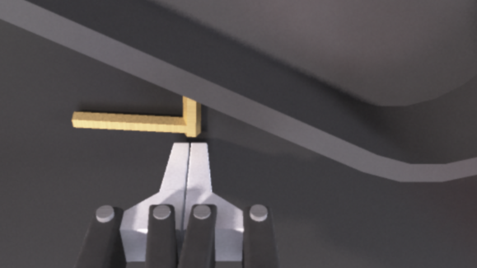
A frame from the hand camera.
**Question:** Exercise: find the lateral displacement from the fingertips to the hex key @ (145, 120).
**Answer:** Approximately 1.5 centimeters left.

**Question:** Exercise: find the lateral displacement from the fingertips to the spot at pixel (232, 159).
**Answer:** Approximately 1.5 centimeters right.

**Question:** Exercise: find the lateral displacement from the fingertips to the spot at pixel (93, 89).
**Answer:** Approximately 3.1 centimeters left.

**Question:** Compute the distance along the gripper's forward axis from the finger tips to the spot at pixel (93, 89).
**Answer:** About 0.6 centimeters.

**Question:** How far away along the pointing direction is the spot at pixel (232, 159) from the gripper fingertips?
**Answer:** Roughly 0.5 centimeters.

